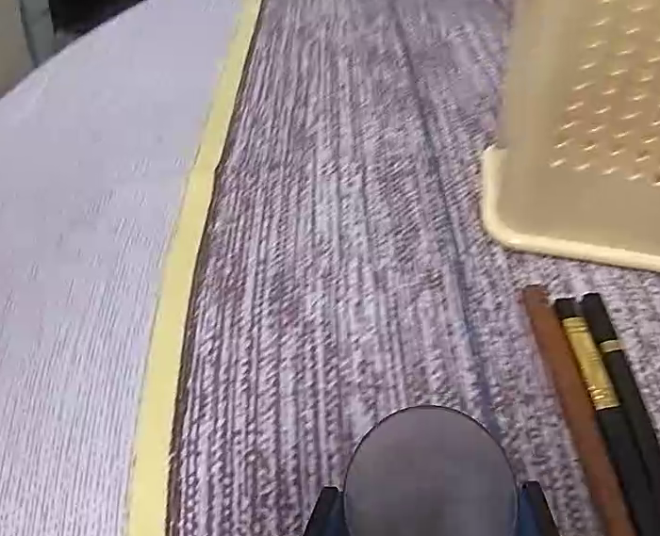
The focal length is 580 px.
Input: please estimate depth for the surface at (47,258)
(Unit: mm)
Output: I'd say 197 millimeters.
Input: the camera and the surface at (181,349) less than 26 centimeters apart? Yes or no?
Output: Yes.
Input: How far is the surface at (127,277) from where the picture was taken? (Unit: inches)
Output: Looks like 7.4 inches.
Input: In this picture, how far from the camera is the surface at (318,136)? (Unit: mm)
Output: Its depth is about 242 millimeters.
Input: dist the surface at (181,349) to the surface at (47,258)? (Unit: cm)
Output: They're about 7.4 centimeters apart.
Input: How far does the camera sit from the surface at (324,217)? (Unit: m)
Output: It's about 0.205 meters away.
